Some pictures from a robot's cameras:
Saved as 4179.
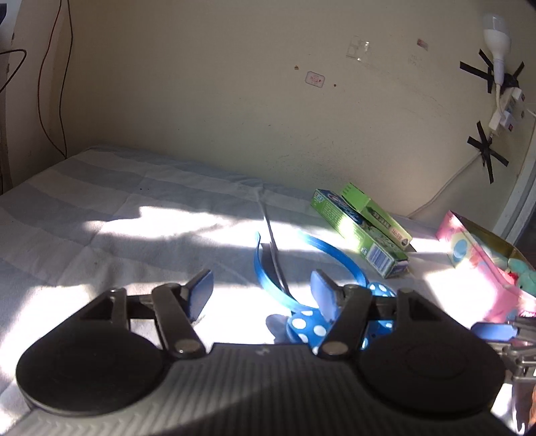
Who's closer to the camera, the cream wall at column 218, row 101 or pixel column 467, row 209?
the cream wall at column 218, row 101
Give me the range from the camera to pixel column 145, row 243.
239 mm
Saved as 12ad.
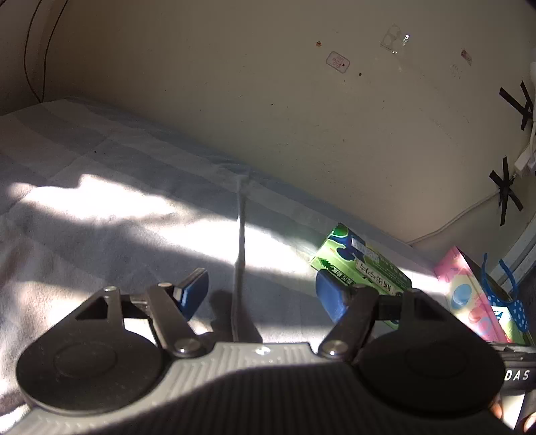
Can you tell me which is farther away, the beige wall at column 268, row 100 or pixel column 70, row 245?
the beige wall at column 268, row 100
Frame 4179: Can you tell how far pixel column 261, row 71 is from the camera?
395 mm
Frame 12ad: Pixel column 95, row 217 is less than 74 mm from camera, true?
nope
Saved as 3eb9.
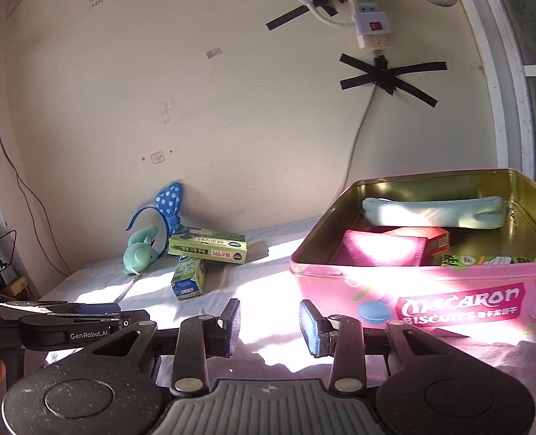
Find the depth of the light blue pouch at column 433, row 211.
309 mm
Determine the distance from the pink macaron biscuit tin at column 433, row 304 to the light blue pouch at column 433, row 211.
177 mm
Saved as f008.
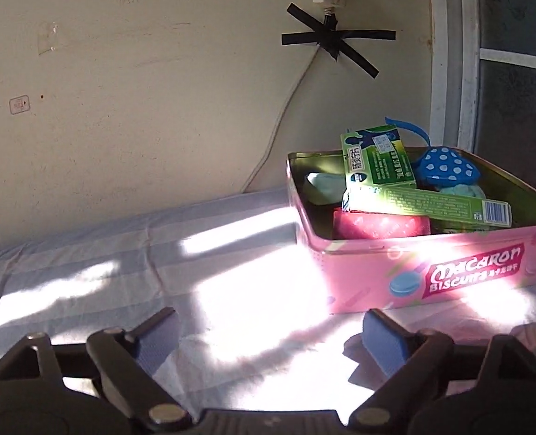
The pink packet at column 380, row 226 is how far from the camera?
329 mm
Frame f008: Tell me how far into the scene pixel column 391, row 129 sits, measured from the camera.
442 mm
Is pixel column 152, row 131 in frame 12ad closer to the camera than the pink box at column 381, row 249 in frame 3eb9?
nope
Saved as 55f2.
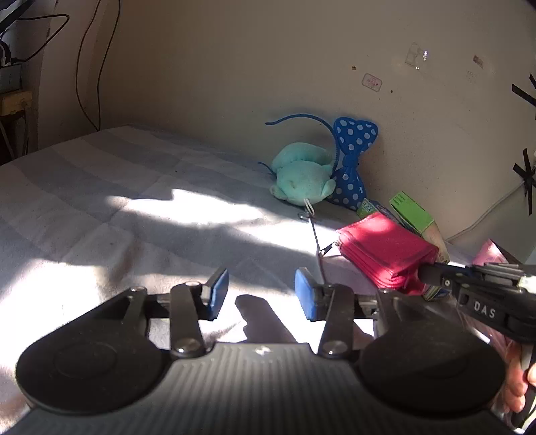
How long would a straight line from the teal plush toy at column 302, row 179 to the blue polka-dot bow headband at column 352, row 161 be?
136 mm
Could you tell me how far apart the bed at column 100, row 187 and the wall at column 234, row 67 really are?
303 mm
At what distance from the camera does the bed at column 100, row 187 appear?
227 mm
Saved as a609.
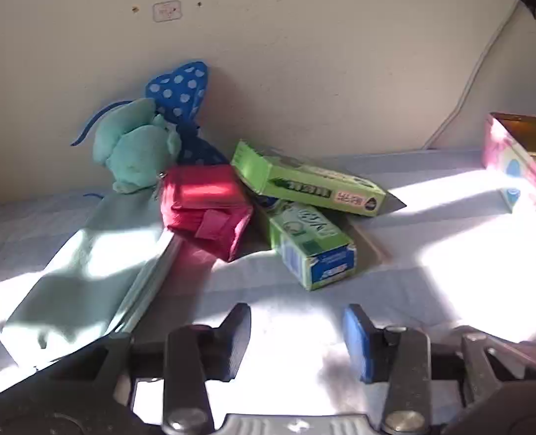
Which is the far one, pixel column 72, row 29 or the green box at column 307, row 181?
pixel column 72, row 29
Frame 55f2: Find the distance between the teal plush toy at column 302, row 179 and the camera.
312 mm
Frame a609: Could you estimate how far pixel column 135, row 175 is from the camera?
348 mm
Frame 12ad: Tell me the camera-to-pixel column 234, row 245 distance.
222 mm
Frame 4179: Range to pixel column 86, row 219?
240 mm
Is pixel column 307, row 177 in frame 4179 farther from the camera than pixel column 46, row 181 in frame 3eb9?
nope
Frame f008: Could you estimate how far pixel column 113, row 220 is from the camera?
517 mm
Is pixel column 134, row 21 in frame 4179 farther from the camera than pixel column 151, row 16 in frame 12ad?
yep
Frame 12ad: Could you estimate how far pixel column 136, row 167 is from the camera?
249 mm
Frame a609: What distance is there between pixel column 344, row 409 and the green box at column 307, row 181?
182 mm
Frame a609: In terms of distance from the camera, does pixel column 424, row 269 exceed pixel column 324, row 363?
yep
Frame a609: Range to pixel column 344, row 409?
180 mm
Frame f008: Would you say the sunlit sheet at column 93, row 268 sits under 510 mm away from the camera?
yep
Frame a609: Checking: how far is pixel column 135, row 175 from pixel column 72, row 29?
226 mm
